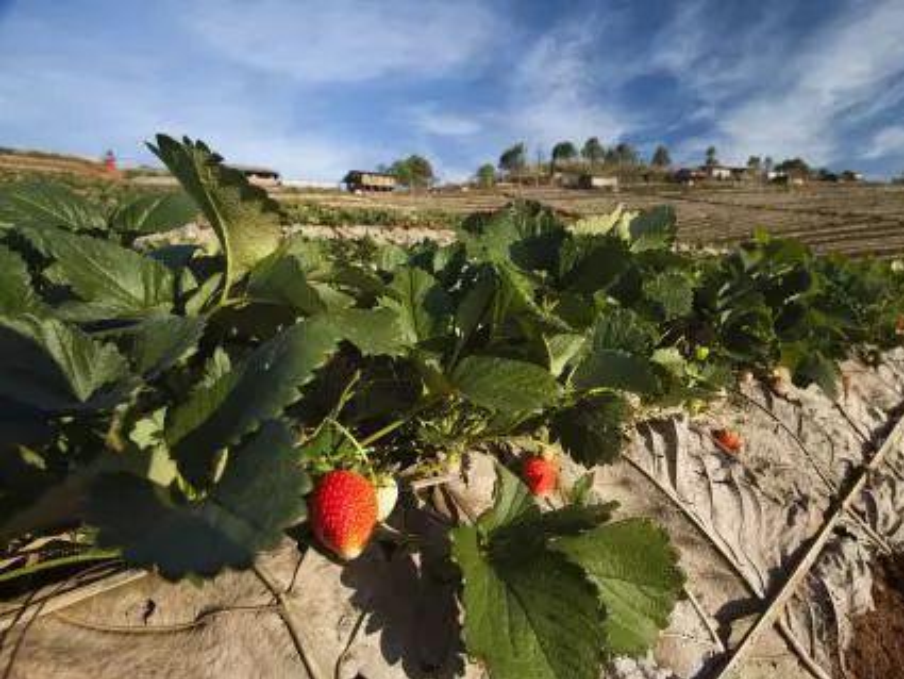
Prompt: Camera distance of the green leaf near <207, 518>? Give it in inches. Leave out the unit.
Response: 10.4

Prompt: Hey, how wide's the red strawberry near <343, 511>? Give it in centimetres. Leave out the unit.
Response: 2.8

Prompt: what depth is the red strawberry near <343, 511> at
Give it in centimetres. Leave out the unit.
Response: 35.9

